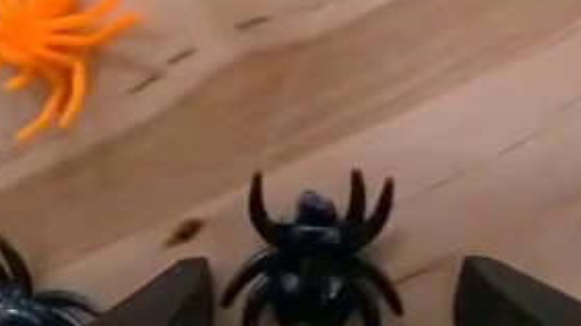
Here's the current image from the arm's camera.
In this picture, how far from the camera is the point at (464, 17), in inches?
It's roughly 3.9 inches from the lens.

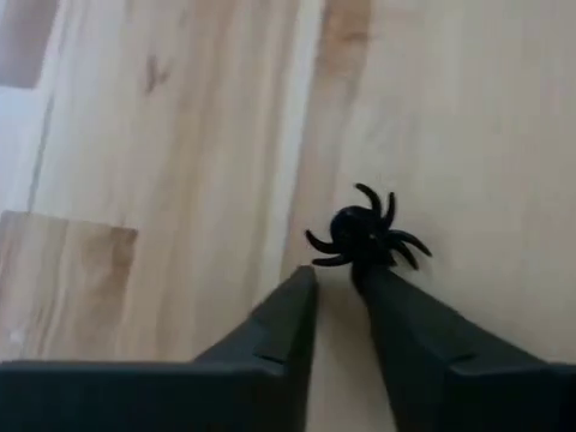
In this picture, how far from the camera is the black spider trinket seen at (364, 238), in inches?
It's roughly 4.0 inches from the lens.

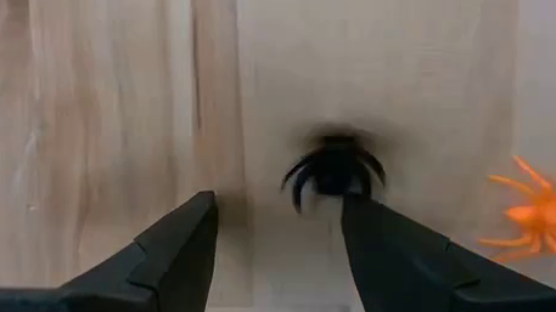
In this picture, how far from the camera is the orange spider trinket seen at (539, 211), in inches?
It's roughly 4.6 inches from the lens.

